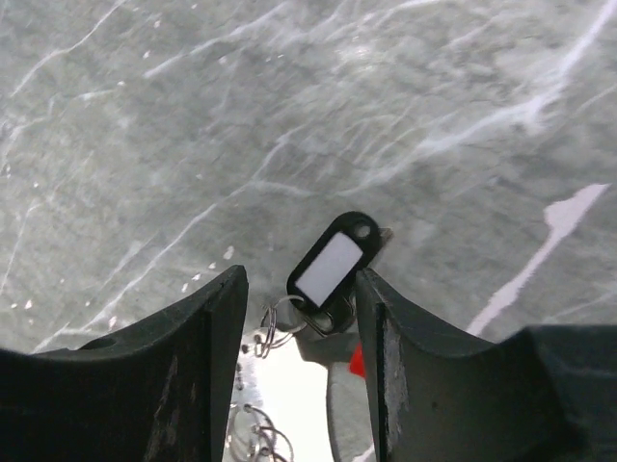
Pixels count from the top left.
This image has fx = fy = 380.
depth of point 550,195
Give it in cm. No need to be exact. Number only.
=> 13
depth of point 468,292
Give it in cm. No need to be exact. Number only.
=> 14
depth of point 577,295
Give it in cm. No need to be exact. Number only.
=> 13
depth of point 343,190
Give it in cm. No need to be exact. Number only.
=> 16
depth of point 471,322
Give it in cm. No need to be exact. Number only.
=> 14
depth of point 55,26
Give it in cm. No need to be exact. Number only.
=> 21
